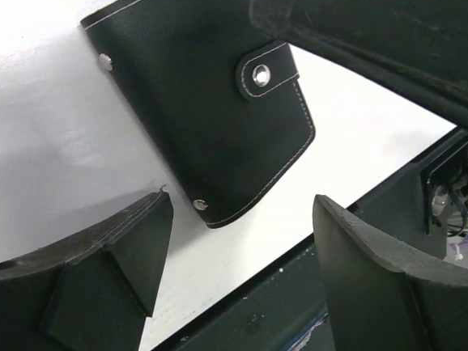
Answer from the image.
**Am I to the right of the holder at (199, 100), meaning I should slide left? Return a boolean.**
True

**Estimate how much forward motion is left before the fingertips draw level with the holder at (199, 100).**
About 30 millimeters, forward only.

